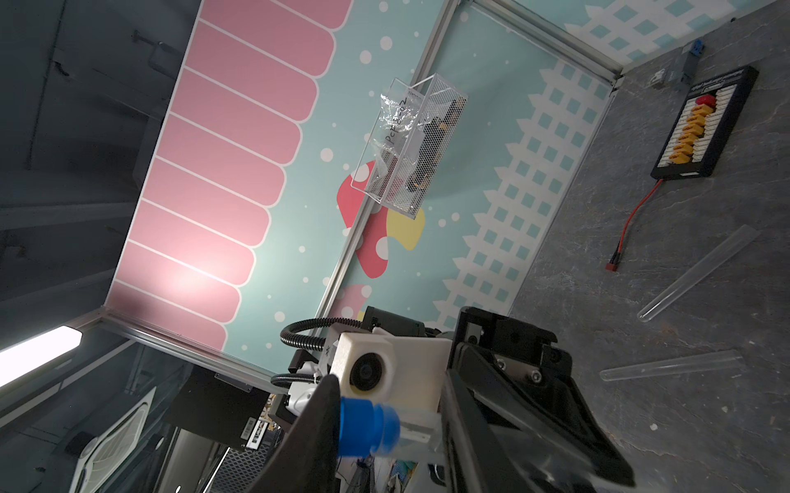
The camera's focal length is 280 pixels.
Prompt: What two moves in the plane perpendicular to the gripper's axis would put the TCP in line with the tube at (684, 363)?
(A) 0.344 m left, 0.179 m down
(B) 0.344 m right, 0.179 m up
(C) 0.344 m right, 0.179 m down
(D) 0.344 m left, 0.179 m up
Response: C

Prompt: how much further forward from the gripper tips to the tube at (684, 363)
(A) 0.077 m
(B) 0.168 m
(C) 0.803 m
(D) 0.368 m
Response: B

